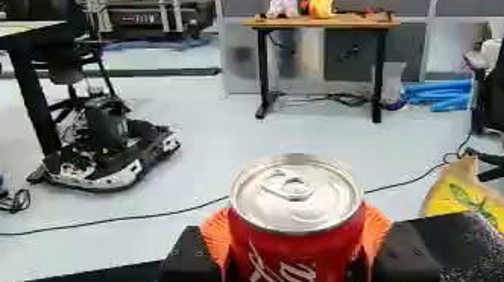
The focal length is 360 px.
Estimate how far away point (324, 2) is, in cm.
241.9
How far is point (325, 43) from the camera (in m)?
2.939
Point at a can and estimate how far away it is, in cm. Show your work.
Pixel: (298, 203)
Edge pixels: (237, 272), (351, 272)
Apparent size = 351 - 237 = 114 px
Real size ≈ 4.9 cm
Distance = focal length * real size / apparent size = 360 * 4.9 / 114 = 15.5 cm
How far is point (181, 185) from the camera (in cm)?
191.3
